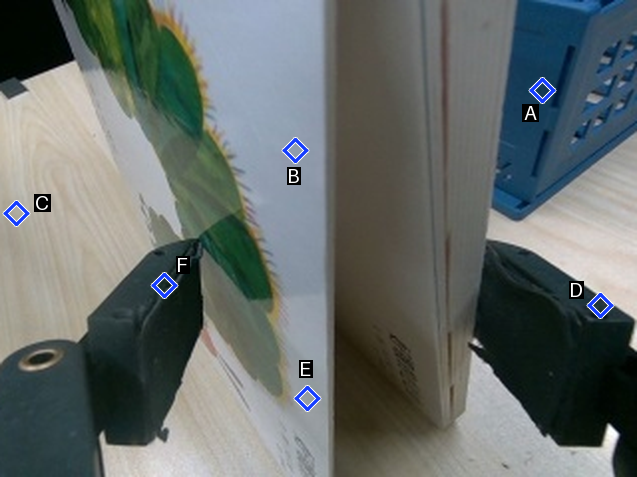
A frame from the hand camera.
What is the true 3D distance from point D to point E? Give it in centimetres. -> 6.0 cm
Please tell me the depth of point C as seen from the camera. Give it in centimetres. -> 27.2 cm
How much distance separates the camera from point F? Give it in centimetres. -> 7.6 cm
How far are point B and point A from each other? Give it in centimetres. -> 15.5 cm
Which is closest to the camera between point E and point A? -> point E
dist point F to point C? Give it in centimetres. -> 26.1 cm
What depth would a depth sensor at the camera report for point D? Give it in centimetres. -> 7.2 cm
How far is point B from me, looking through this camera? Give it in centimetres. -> 6.0 cm
